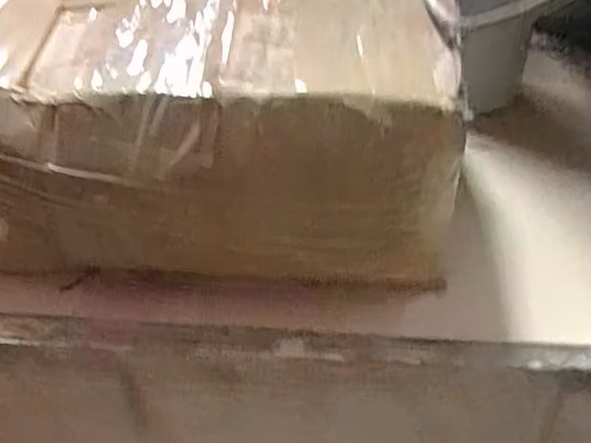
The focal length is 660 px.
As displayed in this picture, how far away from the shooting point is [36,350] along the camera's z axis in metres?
0.268

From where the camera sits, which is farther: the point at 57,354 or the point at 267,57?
the point at 57,354

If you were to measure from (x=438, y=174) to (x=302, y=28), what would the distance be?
0.074 metres

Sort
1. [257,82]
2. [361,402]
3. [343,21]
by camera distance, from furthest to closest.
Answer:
1. [361,402]
2. [343,21]
3. [257,82]

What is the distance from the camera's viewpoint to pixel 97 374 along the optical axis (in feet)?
0.906

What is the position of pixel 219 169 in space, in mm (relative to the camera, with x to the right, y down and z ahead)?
(-27, -19, 235)

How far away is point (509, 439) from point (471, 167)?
137 millimetres

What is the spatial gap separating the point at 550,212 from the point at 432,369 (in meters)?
0.125

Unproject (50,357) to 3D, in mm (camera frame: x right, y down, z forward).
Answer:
(-104, 58, 269)

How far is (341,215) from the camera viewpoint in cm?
25.3

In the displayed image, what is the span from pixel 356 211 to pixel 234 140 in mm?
56

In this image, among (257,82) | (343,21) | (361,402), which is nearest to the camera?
(257,82)

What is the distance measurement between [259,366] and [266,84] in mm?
115

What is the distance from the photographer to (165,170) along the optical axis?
23.5 cm

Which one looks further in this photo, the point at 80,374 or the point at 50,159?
the point at 80,374

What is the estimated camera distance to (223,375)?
0.900ft

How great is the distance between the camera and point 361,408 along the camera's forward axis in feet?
0.941

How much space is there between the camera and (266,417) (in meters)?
0.294

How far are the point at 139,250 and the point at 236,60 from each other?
0.086 m

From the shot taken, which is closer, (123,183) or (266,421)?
(123,183)

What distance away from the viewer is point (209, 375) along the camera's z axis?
0.903 ft

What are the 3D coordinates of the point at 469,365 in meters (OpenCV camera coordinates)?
(0.066, 0.055, 0.270)

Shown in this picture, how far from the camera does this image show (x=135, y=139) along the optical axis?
230 millimetres
